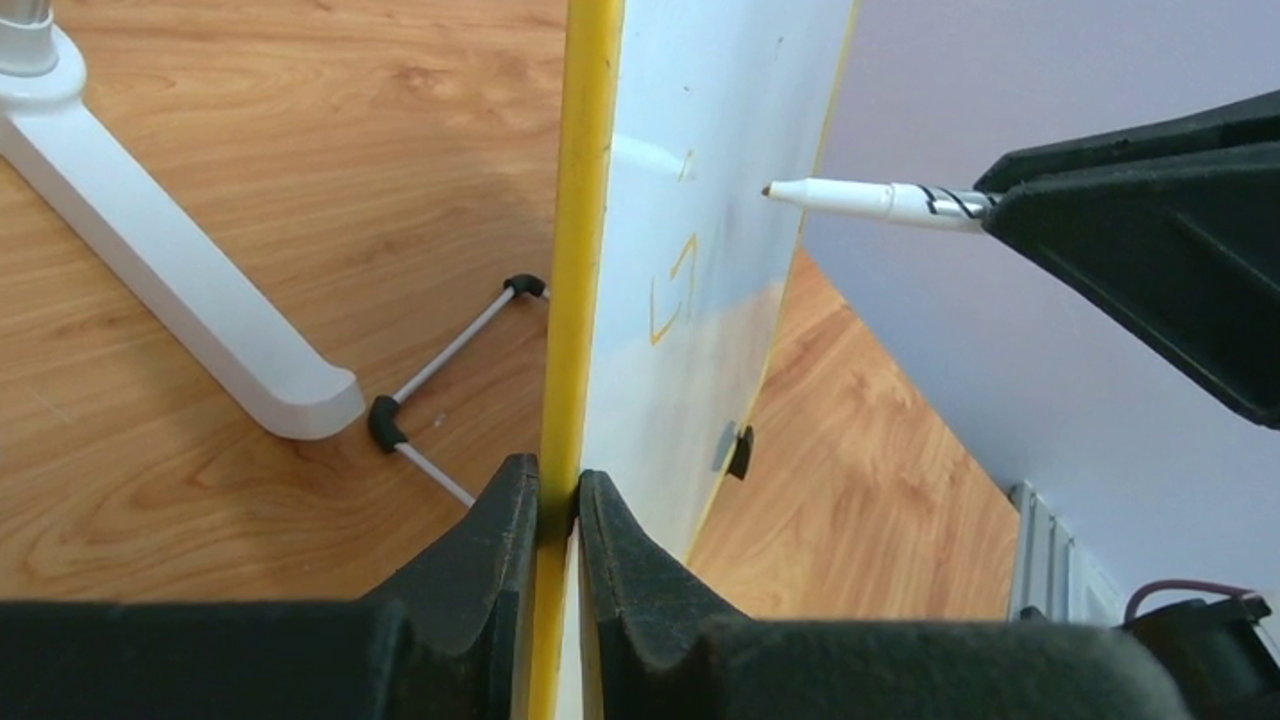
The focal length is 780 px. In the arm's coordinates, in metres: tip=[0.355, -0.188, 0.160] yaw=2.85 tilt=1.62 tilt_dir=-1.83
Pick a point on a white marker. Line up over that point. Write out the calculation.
White marker: at (897, 205)
Going straight down, the gripper lands at: (557, 480)
Offset right in the image ≈ 0.059 m
Offset up in the image ≈ 0.072 m
Image right, in the arm's axes = (cos(yaw), sin(yaw)) = (cos(2.85), sin(2.85)) = (-0.958, 0.287)
Image up, in the arm's axes = (-sin(yaw), cos(yaw)) = (-0.287, -0.958)
Move = offset right × image right + offset up × image up = 0.059 × (-0.958, 0.287) + 0.072 × (-0.287, -0.958) = (-0.077, -0.052) m
New position = tip + move = (0.355, -0.188) + (-0.077, -0.052) = (0.278, -0.240) m
Length of the move = √((-0.077)² + (-0.052)²) = 0.093 m
Lined up to begin with (within 0.02 m)? 0.093 ≥ 0.02, so no
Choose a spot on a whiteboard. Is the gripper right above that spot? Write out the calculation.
Whiteboard: at (740, 13)
Going straight down, the gripper lands at: (557, 480)
Offset right in the image ≈ -0.002 m
Offset up in the image ≈ 0.079 m
Image right, in the arm's axes = (cos(yaw), sin(yaw)) = (cos(2.85), sin(2.85)) = (-0.958, 0.287)
Image up, in the arm's axes = (-sin(yaw), cos(yaw)) = (-0.287, -0.958)
Move = offset right × image right + offset up × image up = -0.002 × (-0.958, 0.287) + 0.079 × (-0.287, -0.958) = (-0.021, -0.076) m
New position = tip + move = (0.355, -0.188) + (-0.021, -0.076) = (0.334, -0.264) m
Length of the move = √((-0.021)² + (-0.076)²) = 0.079 m
Lined up (within 0.02 m)? 0.079 ≥ 0.02, so no
